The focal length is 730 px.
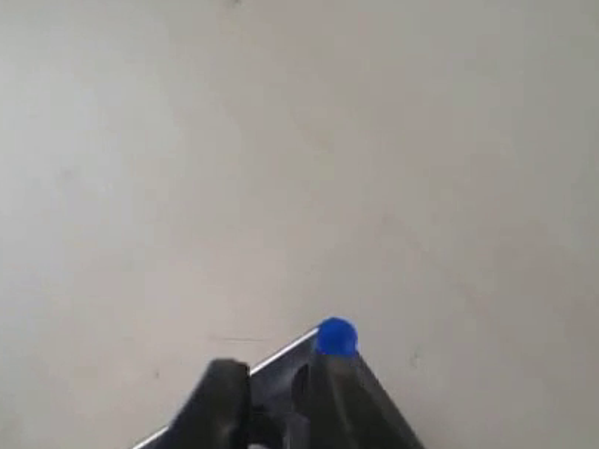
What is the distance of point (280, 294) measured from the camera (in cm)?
32.5

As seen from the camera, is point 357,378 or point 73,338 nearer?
point 357,378

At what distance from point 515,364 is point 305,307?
0.308ft

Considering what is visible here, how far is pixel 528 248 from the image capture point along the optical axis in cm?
33.8

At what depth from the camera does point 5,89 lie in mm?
356

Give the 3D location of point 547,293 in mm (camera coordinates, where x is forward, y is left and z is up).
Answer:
(331, -111, -31)

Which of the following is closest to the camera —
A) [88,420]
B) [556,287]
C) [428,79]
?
[88,420]

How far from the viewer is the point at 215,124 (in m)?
0.354

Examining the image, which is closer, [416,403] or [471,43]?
[416,403]

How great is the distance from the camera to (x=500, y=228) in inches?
13.43

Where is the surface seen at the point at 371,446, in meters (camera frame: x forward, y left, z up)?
(0.089, -0.009, -0.027)

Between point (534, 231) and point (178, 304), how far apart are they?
16.7 cm

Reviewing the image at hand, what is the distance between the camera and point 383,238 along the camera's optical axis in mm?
337

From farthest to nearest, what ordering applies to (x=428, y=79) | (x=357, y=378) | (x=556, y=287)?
(x=428, y=79)
(x=556, y=287)
(x=357, y=378)

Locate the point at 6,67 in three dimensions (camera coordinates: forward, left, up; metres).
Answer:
(0.361, 0.146, 0.078)

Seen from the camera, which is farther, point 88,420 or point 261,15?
point 261,15

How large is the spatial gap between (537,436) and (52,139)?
0.256m

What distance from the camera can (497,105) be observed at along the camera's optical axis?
1.193 feet

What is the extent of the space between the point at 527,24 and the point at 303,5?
11.6cm

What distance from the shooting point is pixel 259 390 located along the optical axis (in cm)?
22.1

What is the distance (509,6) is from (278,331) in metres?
0.210

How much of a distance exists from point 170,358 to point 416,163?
146 mm

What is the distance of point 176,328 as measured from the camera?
12.51 inches
